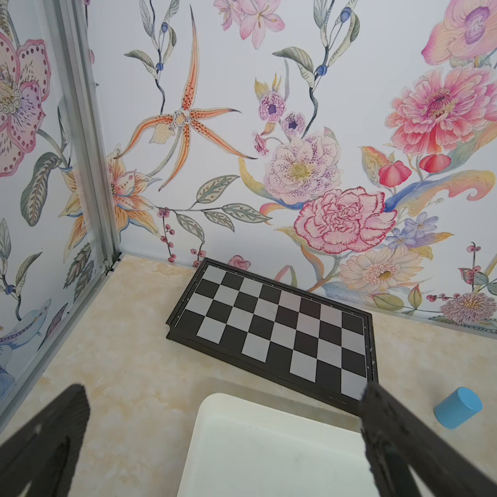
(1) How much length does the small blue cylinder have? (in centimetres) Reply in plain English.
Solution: Approximately 6.2 cm.
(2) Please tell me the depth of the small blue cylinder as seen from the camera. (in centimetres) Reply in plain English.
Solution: It's 37.2 cm away.
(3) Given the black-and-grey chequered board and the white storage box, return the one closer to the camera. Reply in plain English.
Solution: The white storage box, by the look of it.
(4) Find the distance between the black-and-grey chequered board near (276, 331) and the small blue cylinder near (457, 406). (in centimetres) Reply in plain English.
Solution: Approximately 25.2 cm.
